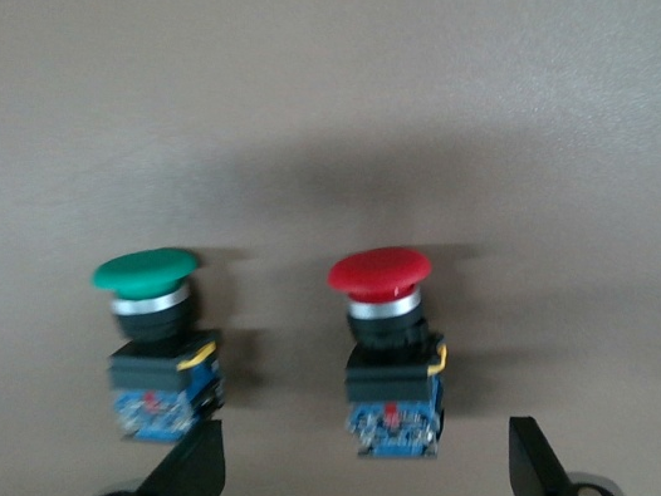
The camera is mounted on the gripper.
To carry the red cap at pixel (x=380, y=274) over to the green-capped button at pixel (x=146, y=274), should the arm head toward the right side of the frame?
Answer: no
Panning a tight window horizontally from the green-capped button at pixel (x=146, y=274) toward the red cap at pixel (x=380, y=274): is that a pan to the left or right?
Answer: right
